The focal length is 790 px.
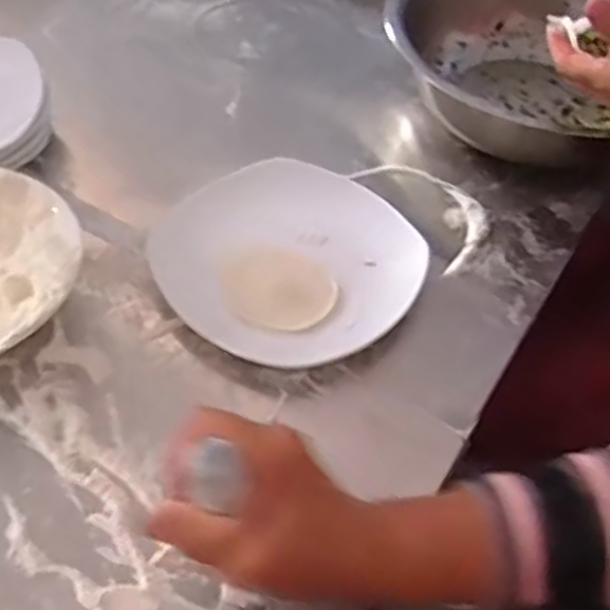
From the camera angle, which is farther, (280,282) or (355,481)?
(280,282)

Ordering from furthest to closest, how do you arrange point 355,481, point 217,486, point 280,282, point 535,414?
point 535,414 > point 280,282 > point 355,481 > point 217,486

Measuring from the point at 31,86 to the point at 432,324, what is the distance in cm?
36.5

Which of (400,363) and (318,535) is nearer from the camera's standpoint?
(318,535)

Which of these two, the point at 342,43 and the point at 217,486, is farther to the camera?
the point at 342,43

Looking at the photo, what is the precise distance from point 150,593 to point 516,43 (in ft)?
2.082

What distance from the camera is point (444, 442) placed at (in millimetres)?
503

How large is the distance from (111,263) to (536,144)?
1.115 feet

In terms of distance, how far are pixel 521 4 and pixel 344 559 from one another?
2.036 feet

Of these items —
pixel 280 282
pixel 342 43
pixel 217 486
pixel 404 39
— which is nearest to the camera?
pixel 217 486

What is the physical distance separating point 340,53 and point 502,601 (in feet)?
1.949

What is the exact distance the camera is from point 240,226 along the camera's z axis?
577 millimetres

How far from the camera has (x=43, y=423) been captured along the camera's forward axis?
19.32 inches

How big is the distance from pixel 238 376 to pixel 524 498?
0.214m

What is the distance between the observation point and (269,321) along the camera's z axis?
0.538 metres

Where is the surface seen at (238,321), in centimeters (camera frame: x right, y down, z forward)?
(-4.5, 1.1, 53.2)

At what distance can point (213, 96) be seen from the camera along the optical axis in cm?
73.9

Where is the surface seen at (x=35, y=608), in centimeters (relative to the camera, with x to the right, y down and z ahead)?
(-14.1, 15.9, 41.9)

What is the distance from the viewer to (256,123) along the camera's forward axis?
0.717 meters

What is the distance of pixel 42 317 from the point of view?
0.476 meters

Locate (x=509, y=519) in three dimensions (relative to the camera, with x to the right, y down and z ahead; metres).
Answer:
(0.100, 0.105, 0.386)

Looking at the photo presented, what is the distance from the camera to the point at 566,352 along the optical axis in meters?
0.704

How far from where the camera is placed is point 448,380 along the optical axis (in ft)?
1.752
